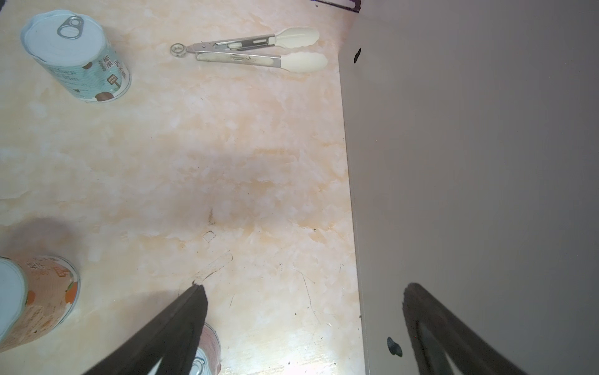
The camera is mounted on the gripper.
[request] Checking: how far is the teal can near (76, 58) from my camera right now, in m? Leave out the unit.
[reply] 0.234
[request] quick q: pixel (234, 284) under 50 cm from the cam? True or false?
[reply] True
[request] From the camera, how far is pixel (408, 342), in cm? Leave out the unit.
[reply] 20.4
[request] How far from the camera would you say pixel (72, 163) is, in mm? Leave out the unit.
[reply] 252
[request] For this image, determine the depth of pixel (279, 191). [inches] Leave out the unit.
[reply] 12.2
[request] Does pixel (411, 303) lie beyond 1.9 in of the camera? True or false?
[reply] True
